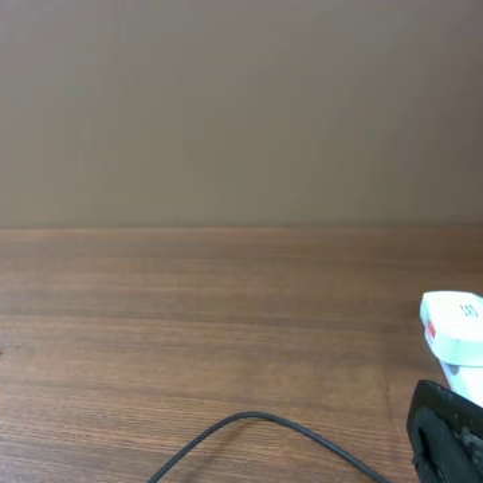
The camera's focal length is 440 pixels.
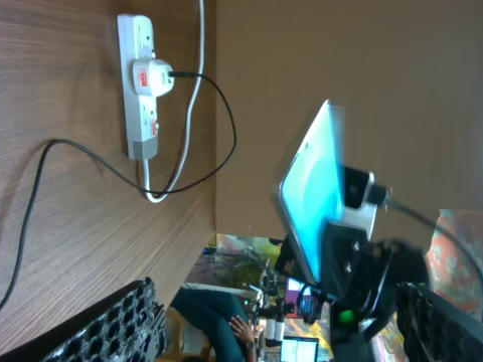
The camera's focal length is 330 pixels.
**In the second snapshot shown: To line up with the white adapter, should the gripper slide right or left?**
left

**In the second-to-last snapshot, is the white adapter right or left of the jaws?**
right

